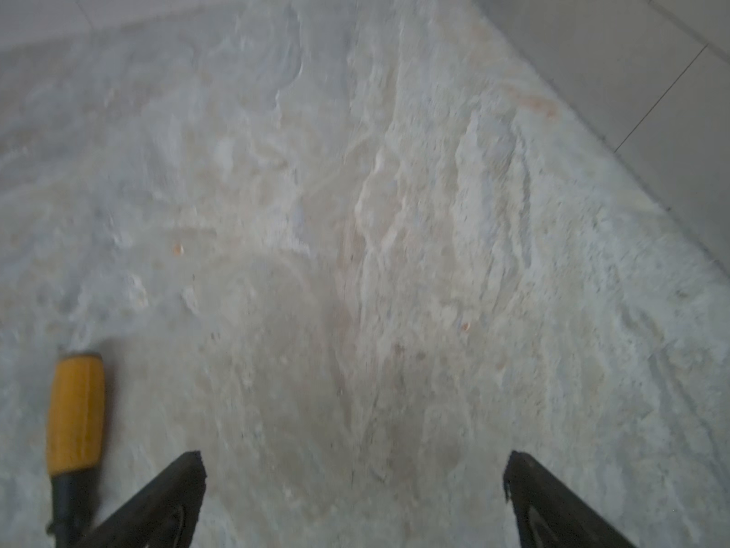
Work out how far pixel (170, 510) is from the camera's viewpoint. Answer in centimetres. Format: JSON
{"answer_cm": 7.1}
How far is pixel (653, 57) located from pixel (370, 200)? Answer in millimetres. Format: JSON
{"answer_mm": 266}
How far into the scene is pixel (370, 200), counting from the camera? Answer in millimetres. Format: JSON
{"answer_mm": 247}
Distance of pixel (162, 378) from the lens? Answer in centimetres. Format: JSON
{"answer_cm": 18.4}
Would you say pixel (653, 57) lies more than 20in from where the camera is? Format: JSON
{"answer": false}
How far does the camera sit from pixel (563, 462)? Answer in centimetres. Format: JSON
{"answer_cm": 16.7}
